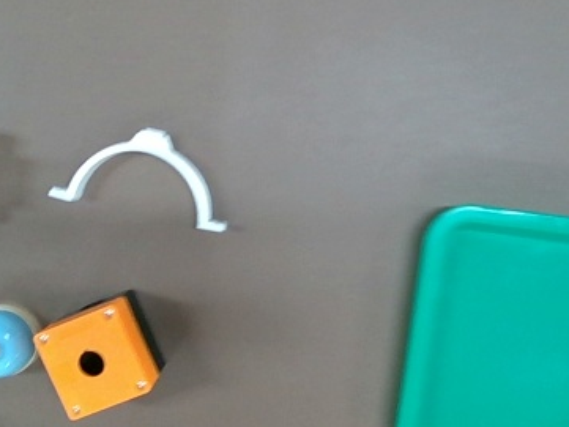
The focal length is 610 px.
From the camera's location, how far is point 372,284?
538mm

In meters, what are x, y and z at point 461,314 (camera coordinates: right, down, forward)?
(0.157, 0.090, 0.537)

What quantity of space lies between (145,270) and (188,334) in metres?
0.07

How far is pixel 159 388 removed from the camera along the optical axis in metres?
0.55

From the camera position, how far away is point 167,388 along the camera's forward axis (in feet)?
1.82

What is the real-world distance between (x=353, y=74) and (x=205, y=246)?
196 mm

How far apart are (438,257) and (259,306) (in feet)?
0.53

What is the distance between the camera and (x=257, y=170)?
53.2 centimetres

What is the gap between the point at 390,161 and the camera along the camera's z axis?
527 mm

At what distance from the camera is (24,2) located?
525 mm

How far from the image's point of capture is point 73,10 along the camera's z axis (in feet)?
1.72

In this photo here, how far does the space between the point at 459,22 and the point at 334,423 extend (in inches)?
14.51

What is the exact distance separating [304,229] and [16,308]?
0.27 m

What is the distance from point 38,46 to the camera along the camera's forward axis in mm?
529

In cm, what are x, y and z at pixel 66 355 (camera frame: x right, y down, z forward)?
(-17.5, 11.4, 49.0)

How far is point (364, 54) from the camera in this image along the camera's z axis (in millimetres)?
520

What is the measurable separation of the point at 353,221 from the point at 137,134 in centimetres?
19.9

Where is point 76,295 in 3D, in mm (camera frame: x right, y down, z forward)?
(-186, 74, 548)
